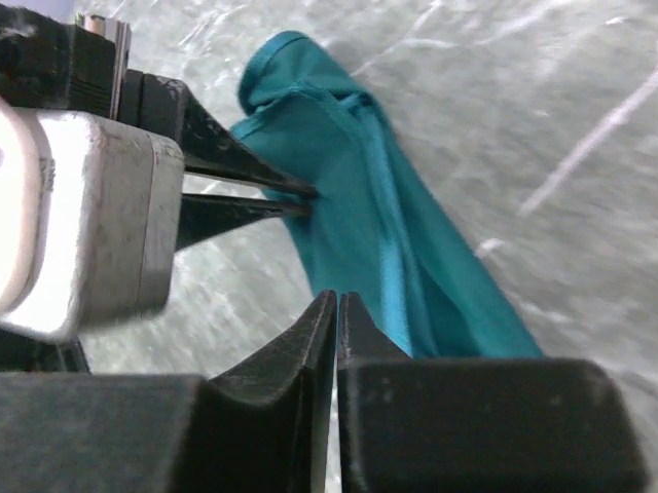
Prompt: Estimate how far from the lens pixel (283, 163) is.
Response: 24.7 cm

Prompt: Which is closer to the camera if you compare pixel (610, 260) and pixel (359, 283)?
Response: pixel (610, 260)

Prompt: Could you estimate how far pixel (492, 120) is from the camera?
Response: 19.9 cm

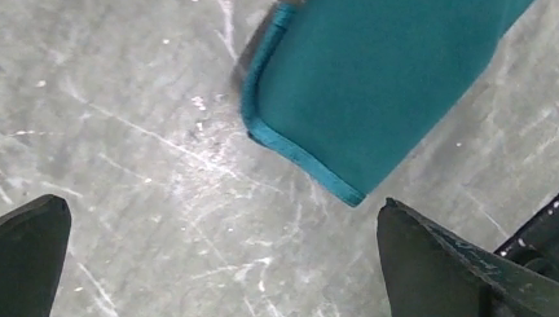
Prompt: Estimate how far from the lens pixel (142, 30) is.
Response: 24.5 cm

Prompt: Which is closer to the camera if you compare pixel (309, 1) and pixel (504, 230)?
Response: pixel (309, 1)

Prompt: Could you estimate how far pixel (274, 265) is from the camera?
Response: 32.5 cm

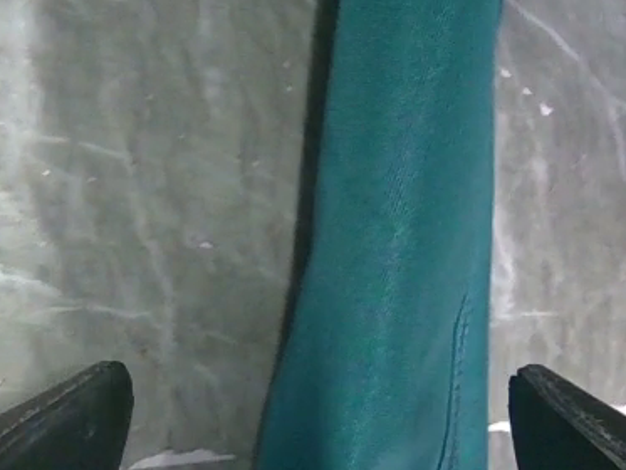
Prompt: Estimate how far from the lens pixel (610, 29) is.
Response: 25.1 cm

Prompt: Which is closer to the camera if you compare pixel (37, 405) and pixel (185, 200)?
Response: pixel (37, 405)

Prompt: Could you estimate how far pixel (187, 203) is from the camera?
Response: 16.4 cm

